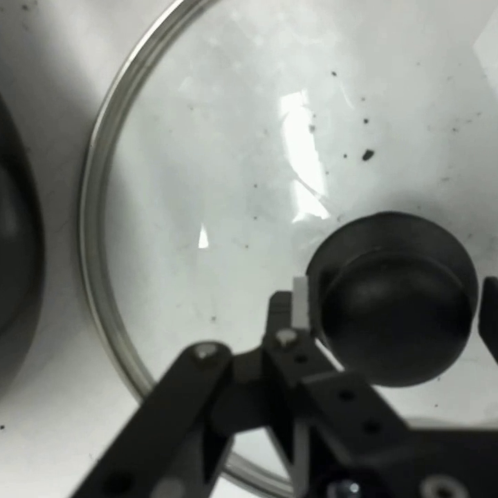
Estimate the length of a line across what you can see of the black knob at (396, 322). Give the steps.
Physical size ≈ 5.8 cm
Edges: (385, 211), (403, 387)
Size in pixels = √((403 − 385)² + (387 − 211)²) = 177 px
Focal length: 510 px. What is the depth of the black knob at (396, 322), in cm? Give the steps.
Depth = focal length × physical size / size in pixels = 510 × 5.8 / 177 = 16.7 cm
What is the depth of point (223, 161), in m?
0.199
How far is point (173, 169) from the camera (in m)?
0.202
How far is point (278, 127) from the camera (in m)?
0.194
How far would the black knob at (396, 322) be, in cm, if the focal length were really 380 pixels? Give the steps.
Depth = focal length × physical size / size in pixels = 380 × 5.8 / 177 = 12.5 cm
